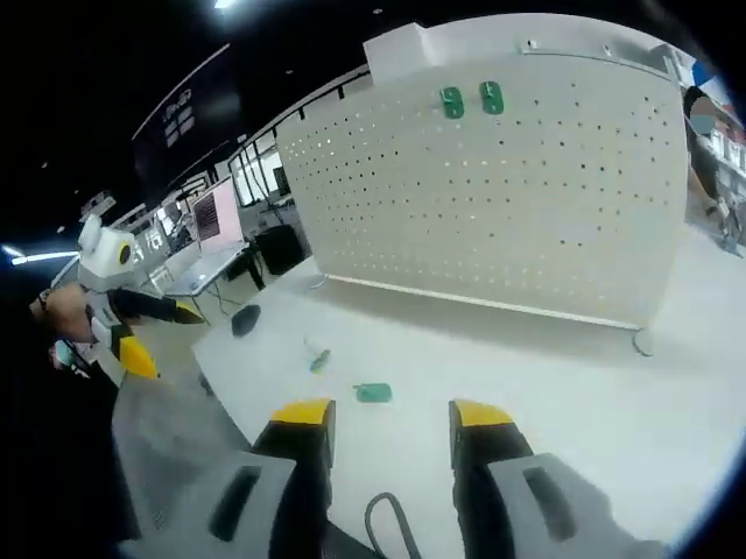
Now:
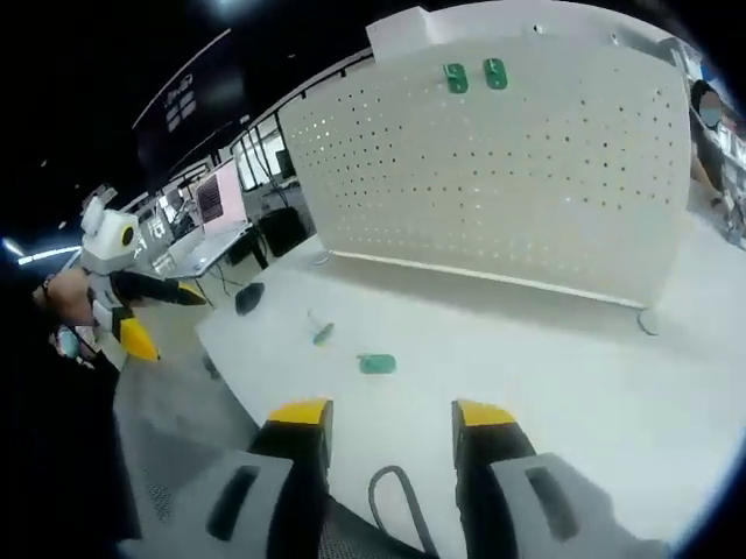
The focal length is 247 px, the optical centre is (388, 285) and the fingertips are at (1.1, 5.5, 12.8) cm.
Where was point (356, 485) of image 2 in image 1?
[353, 509]
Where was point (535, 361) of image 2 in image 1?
[531, 388]
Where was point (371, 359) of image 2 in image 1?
[368, 388]
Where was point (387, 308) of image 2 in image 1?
[381, 334]
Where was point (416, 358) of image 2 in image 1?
[413, 385]
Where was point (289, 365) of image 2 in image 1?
[286, 391]
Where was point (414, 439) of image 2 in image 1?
[409, 466]
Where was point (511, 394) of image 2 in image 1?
[510, 407]
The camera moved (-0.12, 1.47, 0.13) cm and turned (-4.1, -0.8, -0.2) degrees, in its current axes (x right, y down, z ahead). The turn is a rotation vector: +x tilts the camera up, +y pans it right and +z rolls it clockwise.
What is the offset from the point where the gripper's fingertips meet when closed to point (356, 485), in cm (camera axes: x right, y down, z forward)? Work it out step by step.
Match in image 1: (353, 509)
Lens distortion: too large to triangulate
Depth ≈ 18.0 cm
Right of the camera ≈ -3.2 cm
Down from the camera ≈ 19.3 cm
From the fingertips = (right, down, depth) - fingertips = (-3.2, 19.3, 18.0) - (1.1, 5.5, 12.8) = (-4.3, 13.8, 5.2) cm
Would the fingertips close on that exact spot? no
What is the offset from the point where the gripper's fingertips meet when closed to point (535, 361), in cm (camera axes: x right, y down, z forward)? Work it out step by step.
Match in image 1: (531, 388)
Lens distortion: too large to triangulate
Depth ≈ 24.5 cm
Right of the camera ≈ 17.4 cm
Down from the camera ≈ 9.0 cm
From the fingertips = (right, down, depth) - fingertips = (17.4, 9.0, 24.5) - (1.1, 5.5, 12.8) = (16.3, 3.5, 11.7) cm
Would the fingertips close on that exact spot? no
